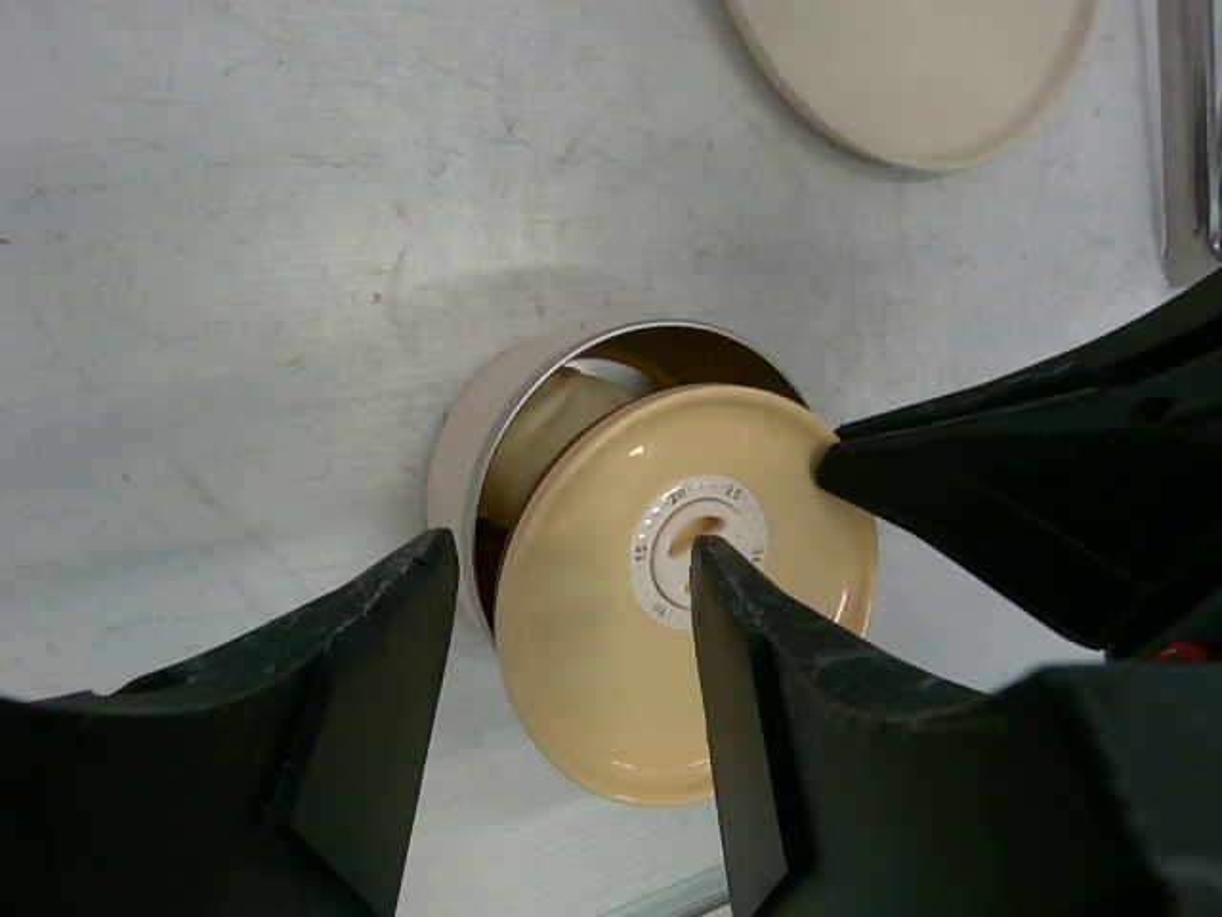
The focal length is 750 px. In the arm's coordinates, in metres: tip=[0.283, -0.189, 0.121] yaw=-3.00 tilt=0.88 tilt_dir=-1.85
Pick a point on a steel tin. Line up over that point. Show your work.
Steel tin: pixel (464, 444)
Going straight down, the gripper lands at: (522, 527)
Offset right in the image ≈ -0.002 m
Offset up in the image ≈ 0.016 m
Image right, in the arm's axes = (cos(yaw), sin(yaw)) = (cos(-3.00), sin(-3.00)) = (-0.990, -0.141)
Image up, in the arm's axes = (-sin(yaw), cos(yaw)) = (0.141, -0.990)
Move = offset right * image right + offset up * image up = -0.002 * (-0.990, -0.141) + 0.016 * (0.141, -0.990) = (0.004, -0.016) m
Target = tip + move = (0.283, -0.189) + (0.004, -0.016) = (0.287, -0.205) m
Length of the move = sqrt(0.004^2 + (-0.016)^2) = 0.016 m
Lined up to begin with (within 0.02 m)? 0.016 < 0.02, so yes
